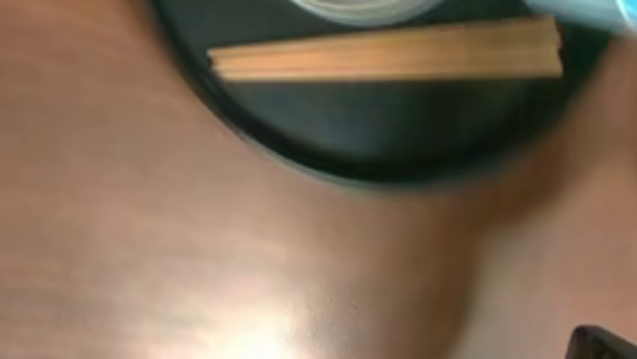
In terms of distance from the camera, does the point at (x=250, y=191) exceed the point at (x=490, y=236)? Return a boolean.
False
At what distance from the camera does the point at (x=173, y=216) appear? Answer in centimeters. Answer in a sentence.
That's 38.5 centimetres.
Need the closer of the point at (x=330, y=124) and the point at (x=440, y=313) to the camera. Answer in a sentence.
The point at (x=330, y=124) is nearer.
